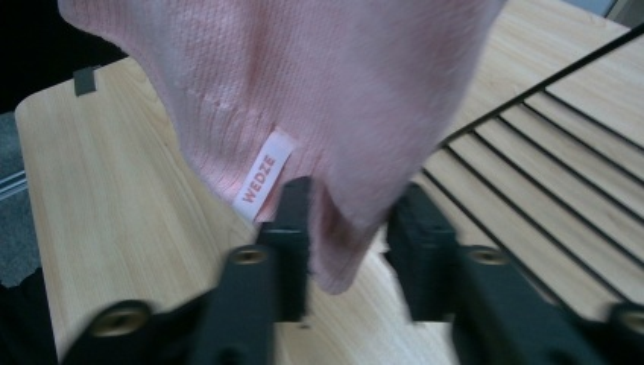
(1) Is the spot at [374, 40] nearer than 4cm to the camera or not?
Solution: no
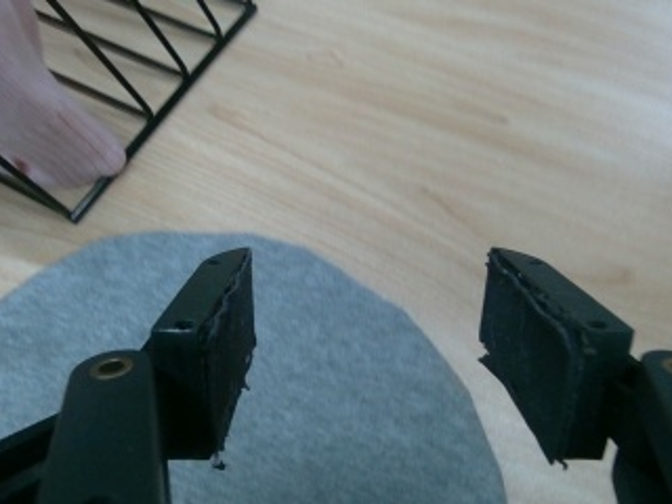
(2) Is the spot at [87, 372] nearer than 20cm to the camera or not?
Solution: yes
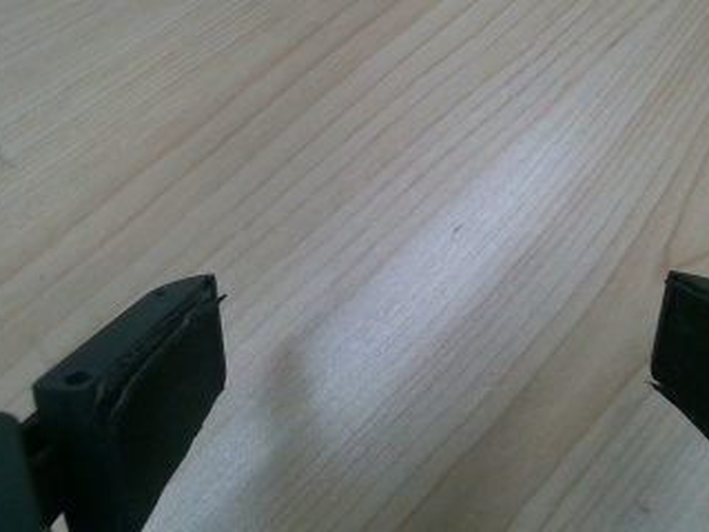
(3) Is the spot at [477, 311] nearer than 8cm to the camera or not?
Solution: no
